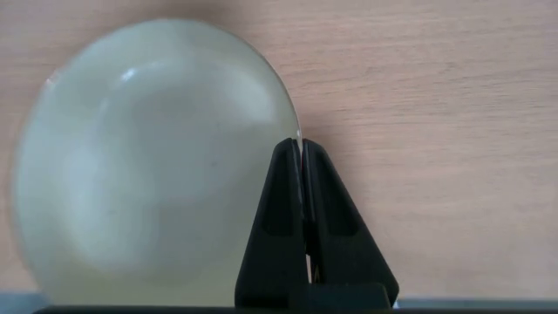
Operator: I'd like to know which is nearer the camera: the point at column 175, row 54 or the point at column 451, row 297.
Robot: the point at column 451, row 297
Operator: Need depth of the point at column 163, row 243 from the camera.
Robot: 155 millimetres
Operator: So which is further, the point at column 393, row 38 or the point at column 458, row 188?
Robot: the point at column 393, row 38
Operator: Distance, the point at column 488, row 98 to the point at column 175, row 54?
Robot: 172 millimetres
